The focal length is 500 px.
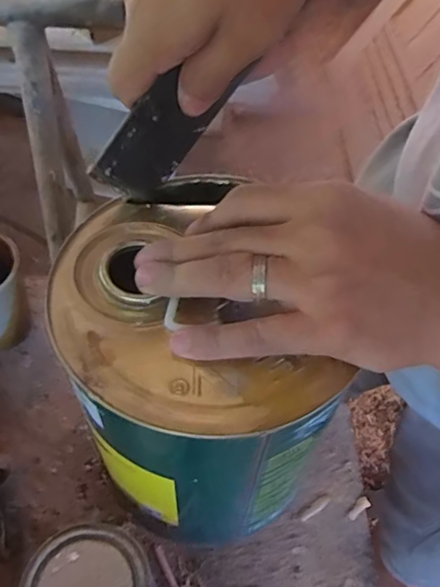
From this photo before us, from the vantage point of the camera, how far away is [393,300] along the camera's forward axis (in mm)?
215

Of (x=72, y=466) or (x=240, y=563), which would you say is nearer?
(x=240, y=563)

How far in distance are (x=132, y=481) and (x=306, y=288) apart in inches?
7.78

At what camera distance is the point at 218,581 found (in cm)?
34.4

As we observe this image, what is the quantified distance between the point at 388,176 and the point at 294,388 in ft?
0.984

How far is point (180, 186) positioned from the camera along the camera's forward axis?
309 mm

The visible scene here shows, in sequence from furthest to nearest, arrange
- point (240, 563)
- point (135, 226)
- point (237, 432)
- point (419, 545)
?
point (419, 545) → point (240, 563) → point (135, 226) → point (237, 432)

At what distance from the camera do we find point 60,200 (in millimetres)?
886

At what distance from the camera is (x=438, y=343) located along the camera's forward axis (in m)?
0.224

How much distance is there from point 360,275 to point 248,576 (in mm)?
250

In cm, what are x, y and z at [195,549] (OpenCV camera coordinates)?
(-1.8, 18.6, 35.7)

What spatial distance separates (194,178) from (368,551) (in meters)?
0.294

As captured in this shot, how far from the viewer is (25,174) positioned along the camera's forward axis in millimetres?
1793

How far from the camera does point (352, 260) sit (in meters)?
0.215

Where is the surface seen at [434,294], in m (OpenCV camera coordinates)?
(0.094, 0.001, 0.219)

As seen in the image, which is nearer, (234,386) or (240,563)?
(234,386)

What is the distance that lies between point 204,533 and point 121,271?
0.218 meters

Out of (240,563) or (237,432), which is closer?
(237,432)

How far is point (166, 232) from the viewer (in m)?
0.279

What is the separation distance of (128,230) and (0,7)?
0.633 meters

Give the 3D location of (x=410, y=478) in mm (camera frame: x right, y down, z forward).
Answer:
(204, 198, 528)

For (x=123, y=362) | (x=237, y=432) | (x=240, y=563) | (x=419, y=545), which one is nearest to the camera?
(x=237, y=432)

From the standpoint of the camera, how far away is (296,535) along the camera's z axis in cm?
36.8
